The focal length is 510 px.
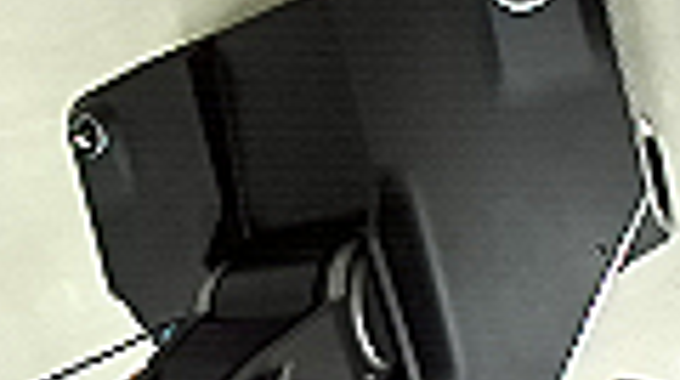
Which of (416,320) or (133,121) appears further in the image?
(133,121)

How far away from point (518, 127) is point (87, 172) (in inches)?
21.53

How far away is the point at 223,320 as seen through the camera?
18.67 inches

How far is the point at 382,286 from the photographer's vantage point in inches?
18.16

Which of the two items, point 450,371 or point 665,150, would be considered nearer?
point 450,371

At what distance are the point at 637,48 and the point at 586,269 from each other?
0.348 meters

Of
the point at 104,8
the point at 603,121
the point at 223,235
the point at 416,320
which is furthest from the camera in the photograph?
the point at 104,8

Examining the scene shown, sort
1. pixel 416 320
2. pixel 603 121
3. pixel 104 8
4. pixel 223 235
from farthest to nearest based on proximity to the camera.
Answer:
1. pixel 104 8
2. pixel 223 235
3. pixel 416 320
4. pixel 603 121

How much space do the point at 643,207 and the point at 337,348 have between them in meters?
0.273

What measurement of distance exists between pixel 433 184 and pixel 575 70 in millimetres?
154

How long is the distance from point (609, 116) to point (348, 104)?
0.817 feet

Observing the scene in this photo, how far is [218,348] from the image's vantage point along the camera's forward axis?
0.424 metres

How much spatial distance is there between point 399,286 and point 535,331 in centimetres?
12.7

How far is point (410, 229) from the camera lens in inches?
18.80

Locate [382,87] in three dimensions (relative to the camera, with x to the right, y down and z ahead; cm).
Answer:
(4.0, -9.6, 47.6)

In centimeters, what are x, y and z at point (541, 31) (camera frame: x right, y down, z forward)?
(16.6, -13.1, 40.8)

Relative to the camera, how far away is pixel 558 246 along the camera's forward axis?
1.413ft

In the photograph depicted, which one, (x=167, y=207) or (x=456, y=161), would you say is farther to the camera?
(x=167, y=207)

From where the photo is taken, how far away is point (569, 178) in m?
0.418

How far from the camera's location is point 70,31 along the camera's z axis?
3.360 ft

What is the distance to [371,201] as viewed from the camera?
474 mm

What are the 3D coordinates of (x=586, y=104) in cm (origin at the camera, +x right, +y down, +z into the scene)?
(20.1, -6.9, 40.3)

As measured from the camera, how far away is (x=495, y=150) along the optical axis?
44.1 cm
